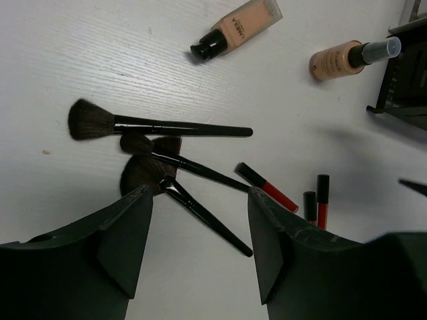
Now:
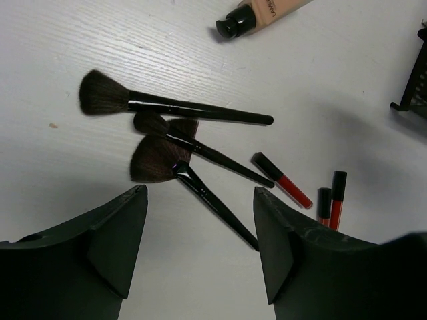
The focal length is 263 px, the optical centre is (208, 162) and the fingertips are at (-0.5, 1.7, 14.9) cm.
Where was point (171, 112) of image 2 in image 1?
[155, 132]
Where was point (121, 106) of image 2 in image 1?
[107, 130]
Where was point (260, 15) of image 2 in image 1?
[230, 38]
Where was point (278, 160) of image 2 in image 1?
[261, 168]
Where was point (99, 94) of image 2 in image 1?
[86, 121]
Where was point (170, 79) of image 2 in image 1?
[152, 101]
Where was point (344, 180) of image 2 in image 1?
[327, 183]
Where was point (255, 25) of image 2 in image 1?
[226, 47]
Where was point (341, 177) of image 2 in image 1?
[324, 180]
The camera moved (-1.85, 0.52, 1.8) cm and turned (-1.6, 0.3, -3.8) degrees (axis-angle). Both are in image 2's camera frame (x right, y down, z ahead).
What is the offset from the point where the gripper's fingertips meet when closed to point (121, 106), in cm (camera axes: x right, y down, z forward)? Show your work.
In image 1: (107, 130)
Lens distortion: small
Without the rotation = (107, 130) rotated by (1.6, -0.3, 3.8) degrees = (108, 116)
Shift in x = 108 - 121 = -13 px
Pixels from centre = 108 - 208 = -100 px
Depth = (focal length · move right - pixels from centre · move ahead) / shift = (263 · (-1.85) - (-100) · 1.8) / (-13) = (-486.55 - (-180)) / (-13) = -306.55 / (-13) = 23.6 cm
Right of the camera = (x - centre x) · depth / focal length = (121 - 208) · 23.6 / 263 = -7.8 cm
Down from the camera = (y - centre y) · depth / focal length = (106 - 162) · 23.6 / 263 = -5.0 cm
Offset = (right, down, depth) - fingertips = (-7.8, -5.0, 23.6) - (-0.5, 1.7, 14.9) = (-7.3, -6.7, 8.7) cm
Between the fingers? no
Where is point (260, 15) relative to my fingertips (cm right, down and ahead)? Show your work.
In image 1: (230, 38)
Lens distortion: small
Without the rotation = (230, 38) rotated by (1.6, -0.3, 3.8) degrees = (237, 31)
Shift in x = 237 - 260 = -23 px
Pixels from centre = 237 - 208 = 29 px
Depth = (focal length · move right - pixels from centre · move ahead) / shift = (263 · (-1.85) - 29 · 1.8) / (-23) = (-486.55 - 52.2) / (-23) = -538.75 / (-23) = 23.4 cm
Right of the camera ≈ 4.7 cm
Down from the camera ≈ -13.3 cm
Offset = (right, down, depth) - fingertips = (4.7, -13.3, 23.4) - (-0.5, 1.7, 14.9) = (5.2, -15.0, 8.5) cm
Between the fingers? no
